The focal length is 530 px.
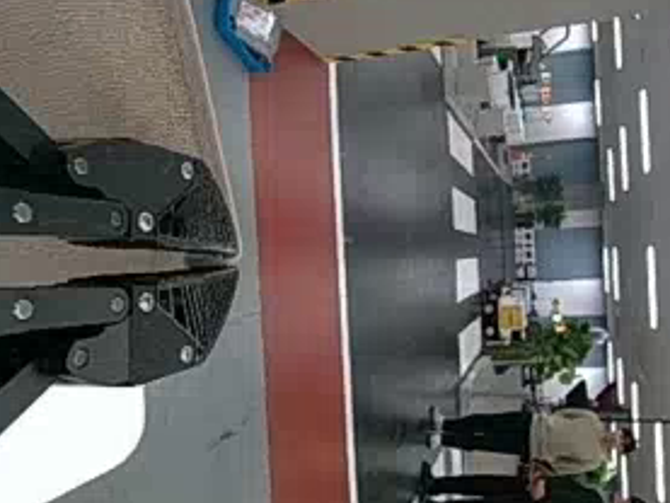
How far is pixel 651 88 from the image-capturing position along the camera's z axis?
6.894 metres

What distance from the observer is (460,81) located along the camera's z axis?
21.861ft

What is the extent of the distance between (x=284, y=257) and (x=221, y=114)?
2.291ft

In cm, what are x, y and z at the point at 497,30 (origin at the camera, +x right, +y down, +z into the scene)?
(79.7, -109.2, 250.0)

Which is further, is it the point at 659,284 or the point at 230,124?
the point at 659,284

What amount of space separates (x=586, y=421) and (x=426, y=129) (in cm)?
321.3

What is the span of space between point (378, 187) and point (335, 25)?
4.765 ft

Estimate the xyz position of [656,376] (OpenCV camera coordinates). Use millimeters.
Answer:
(4741, 1845, 7103)

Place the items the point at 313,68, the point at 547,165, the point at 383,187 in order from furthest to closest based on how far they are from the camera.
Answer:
the point at 547,165 → the point at 383,187 → the point at 313,68

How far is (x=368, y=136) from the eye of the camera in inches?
143.54

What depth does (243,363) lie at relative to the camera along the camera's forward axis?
210.5cm

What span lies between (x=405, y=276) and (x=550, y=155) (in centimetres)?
876.3

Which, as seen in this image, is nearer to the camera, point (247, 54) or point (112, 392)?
point (112, 392)

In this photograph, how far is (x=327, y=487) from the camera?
2.745m

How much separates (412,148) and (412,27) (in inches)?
89.34

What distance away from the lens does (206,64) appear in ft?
6.526

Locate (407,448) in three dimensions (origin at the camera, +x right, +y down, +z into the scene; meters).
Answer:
(0.585, 1.578, 4.138)

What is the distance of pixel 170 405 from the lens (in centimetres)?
172.0

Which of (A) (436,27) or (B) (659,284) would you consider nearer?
(A) (436,27)

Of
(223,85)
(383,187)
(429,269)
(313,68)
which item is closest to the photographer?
(223,85)

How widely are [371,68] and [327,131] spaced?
1.041 metres

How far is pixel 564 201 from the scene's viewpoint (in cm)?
1145.3

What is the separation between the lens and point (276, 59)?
2.487m
